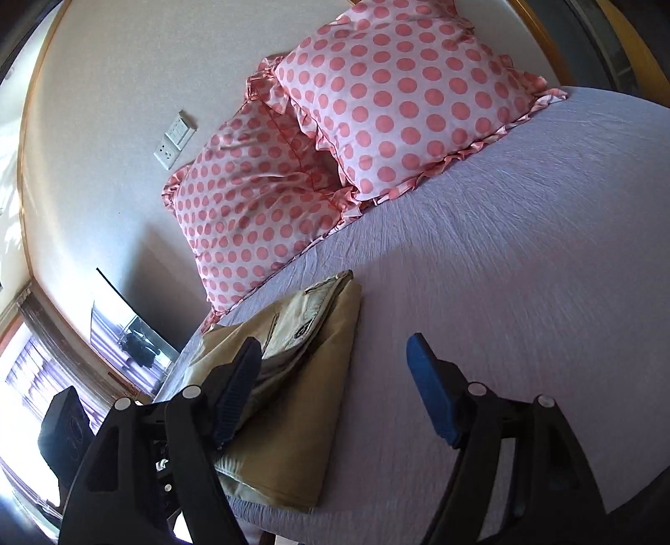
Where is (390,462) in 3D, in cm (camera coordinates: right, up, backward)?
(3.0, -10.2, -10.9)

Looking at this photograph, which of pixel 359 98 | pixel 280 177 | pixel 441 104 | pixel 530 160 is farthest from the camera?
pixel 280 177

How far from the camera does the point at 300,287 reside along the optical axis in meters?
0.383

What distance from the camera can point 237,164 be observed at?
0.505 m

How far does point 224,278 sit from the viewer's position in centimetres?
56.0

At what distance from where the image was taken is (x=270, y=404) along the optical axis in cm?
15.6

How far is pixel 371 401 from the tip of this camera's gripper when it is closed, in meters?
0.057

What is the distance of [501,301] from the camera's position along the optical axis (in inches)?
5.32

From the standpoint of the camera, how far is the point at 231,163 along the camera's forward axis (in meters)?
0.507

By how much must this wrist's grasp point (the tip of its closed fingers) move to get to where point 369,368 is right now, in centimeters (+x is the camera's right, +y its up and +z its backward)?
(2.4, -3.2, -4.6)

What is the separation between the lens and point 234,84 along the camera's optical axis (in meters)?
0.472

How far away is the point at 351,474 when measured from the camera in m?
0.116

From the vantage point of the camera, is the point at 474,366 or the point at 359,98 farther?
the point at 359,98

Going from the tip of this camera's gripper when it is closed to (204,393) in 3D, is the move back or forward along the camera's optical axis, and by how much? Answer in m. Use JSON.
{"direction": "back", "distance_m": 0.058}

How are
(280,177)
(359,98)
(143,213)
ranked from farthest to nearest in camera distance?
(143,213), (280,177), (359,98)

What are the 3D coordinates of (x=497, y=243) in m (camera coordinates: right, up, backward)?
(0.125, 0.022, -0.170)

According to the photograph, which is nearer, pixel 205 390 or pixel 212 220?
pixel 205 390

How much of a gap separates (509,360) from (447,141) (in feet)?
1.066

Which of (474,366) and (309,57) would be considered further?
(309,57)

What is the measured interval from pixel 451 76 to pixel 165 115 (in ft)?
2.369

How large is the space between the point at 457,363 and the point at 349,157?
1.222ft

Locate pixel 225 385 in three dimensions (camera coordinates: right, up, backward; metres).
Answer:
(-0.038, -0.039, -0.078)

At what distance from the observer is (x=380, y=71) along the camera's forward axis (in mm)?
299

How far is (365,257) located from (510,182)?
0.190 m

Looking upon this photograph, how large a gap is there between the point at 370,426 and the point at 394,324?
0.080 meters

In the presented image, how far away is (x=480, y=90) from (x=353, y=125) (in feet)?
0.689

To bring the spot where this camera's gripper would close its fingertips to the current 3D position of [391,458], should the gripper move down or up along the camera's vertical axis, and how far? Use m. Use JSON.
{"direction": "down", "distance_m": 0.064}
